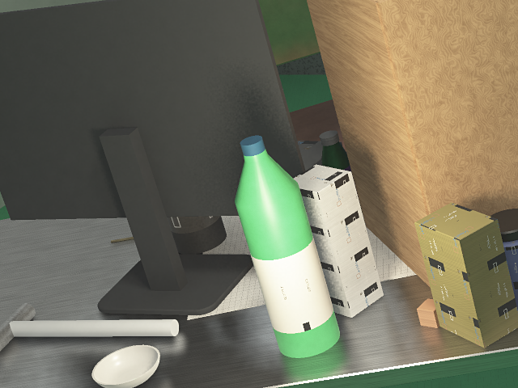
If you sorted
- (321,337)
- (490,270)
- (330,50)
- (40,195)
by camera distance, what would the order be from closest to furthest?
(490,270) < (321,337) < (330,50) < (40,195)

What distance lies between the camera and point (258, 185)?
1825 millimetres

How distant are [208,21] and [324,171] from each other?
264mm

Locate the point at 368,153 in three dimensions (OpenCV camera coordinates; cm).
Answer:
(16.1, -5.9, 205.4)

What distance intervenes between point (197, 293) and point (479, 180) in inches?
19.86

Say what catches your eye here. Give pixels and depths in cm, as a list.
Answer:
- monitor (141, 129): 208.6 cm
- bowl (127, 367): 201.2 cm

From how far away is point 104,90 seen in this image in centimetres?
208.1

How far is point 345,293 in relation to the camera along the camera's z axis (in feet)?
6.43

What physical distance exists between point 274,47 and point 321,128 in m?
0.26

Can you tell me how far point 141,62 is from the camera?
202.5 cm

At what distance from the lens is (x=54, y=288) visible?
2328 millimetres

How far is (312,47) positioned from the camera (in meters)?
3.61

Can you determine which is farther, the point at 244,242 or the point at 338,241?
the point at 244,242

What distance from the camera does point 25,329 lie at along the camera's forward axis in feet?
7.14

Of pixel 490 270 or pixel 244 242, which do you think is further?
pixel 244 242

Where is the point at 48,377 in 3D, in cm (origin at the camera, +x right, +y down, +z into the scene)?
(-30.8, 27.0, 205.6)

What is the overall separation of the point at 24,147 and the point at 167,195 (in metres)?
0.26

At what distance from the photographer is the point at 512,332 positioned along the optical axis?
1833 mm
